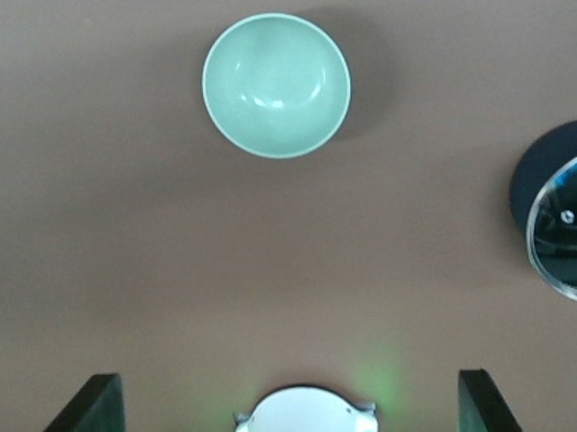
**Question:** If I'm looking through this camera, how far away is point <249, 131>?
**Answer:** 55.8 cm

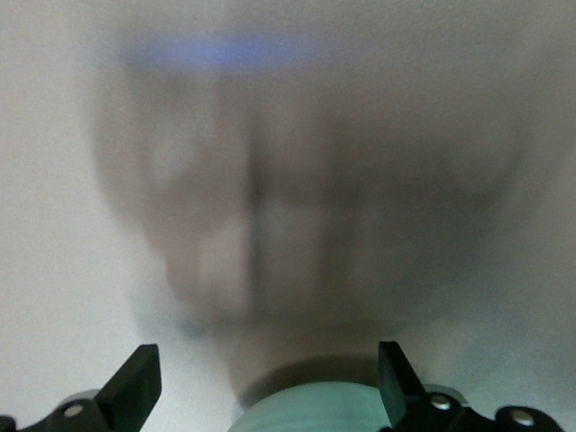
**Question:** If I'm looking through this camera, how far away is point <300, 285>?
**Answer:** 15.7 cm

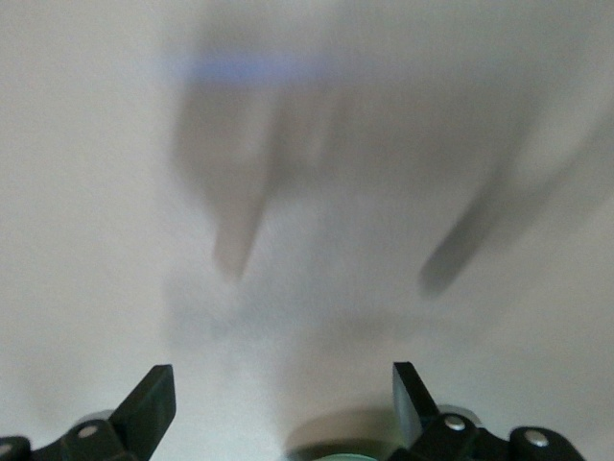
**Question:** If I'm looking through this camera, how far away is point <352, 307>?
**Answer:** 17.8 cm

